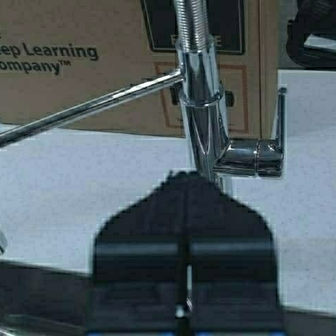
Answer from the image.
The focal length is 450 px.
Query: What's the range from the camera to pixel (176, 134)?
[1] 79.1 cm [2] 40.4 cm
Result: 1
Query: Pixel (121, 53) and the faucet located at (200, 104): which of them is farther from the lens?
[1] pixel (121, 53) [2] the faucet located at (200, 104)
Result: 1
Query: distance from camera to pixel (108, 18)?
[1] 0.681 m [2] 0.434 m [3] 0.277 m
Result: 1
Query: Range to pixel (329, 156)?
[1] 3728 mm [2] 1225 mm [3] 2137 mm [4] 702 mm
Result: 4
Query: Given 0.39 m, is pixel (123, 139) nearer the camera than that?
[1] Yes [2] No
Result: 2
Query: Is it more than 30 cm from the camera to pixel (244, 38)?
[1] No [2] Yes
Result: 2
